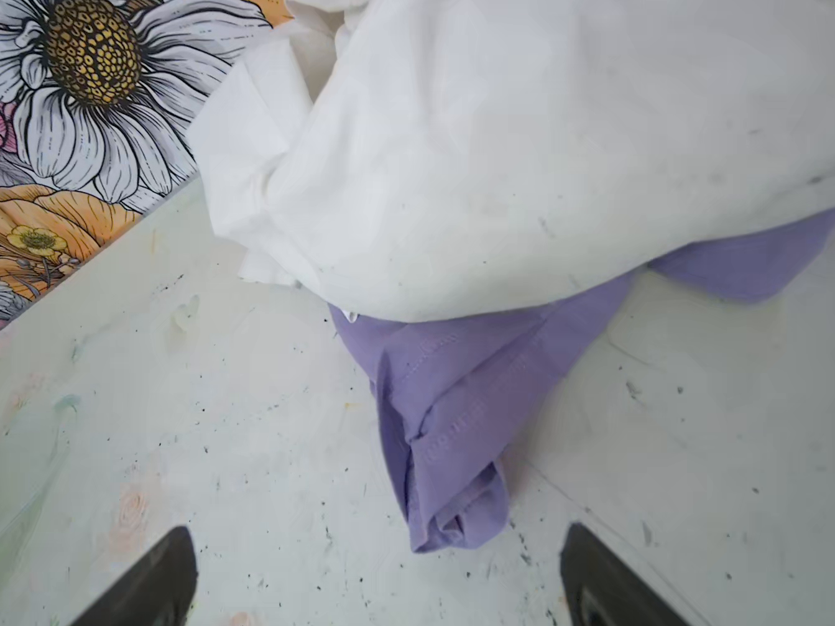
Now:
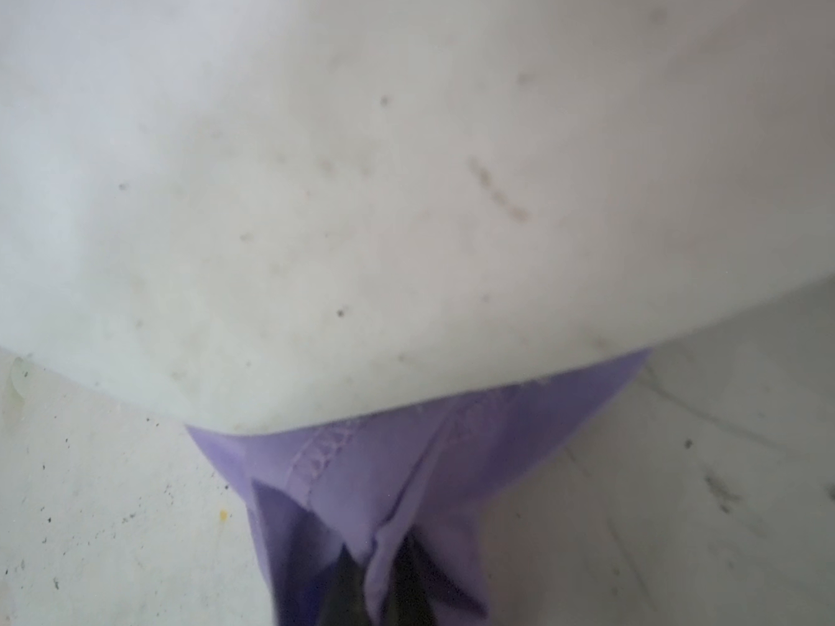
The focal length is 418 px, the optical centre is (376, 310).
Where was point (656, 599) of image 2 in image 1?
[596, 438]
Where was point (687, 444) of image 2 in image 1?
[620, 368]
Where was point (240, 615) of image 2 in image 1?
[353, 460]
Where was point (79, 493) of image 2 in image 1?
[232, 392]
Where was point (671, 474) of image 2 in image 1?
[611, 382]
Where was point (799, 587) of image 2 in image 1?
[659, 430]
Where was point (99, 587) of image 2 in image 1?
[244, 450]
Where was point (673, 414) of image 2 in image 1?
[615, 355]
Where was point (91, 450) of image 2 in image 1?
[245, 365]
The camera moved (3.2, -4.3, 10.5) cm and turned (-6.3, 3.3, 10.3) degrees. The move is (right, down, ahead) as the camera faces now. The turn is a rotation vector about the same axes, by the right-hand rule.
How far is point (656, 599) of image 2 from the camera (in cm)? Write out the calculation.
In image 1: (596, 438)
Lens distortion: small, but non-square pixels can throw off triangulation
Depth ≈ 8.9 cm
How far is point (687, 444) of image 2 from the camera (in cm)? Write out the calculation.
In image 1: (620, 368)
Lens distortion: small, but non-square pixels can throw off triangulation
Depth ≈ 9.1 cm
